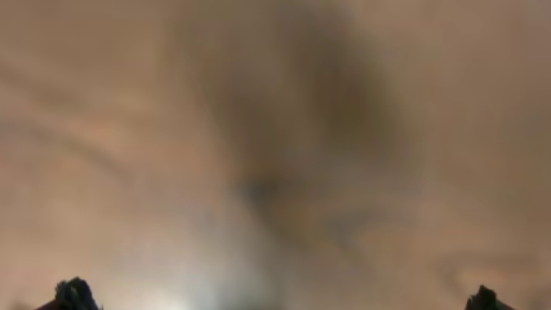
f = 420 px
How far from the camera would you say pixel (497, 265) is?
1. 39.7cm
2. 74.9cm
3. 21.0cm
1.

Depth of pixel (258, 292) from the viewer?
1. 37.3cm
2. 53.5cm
1.

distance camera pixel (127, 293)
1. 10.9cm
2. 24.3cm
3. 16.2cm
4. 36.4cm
4.

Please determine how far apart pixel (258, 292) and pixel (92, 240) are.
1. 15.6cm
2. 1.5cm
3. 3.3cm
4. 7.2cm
1.

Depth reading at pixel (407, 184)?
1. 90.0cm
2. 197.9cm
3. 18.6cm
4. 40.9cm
4.

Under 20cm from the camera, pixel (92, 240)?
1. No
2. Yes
1.

